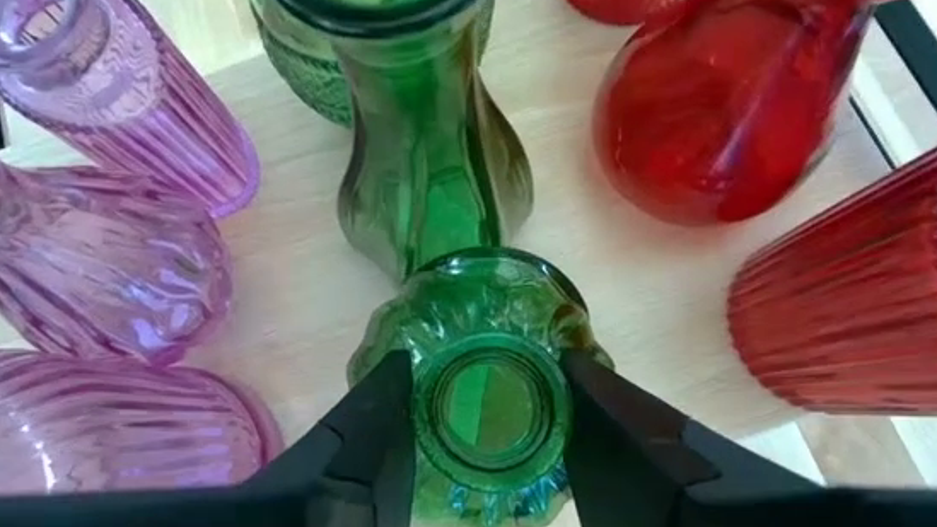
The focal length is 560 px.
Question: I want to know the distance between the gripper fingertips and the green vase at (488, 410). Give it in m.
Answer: 0.015

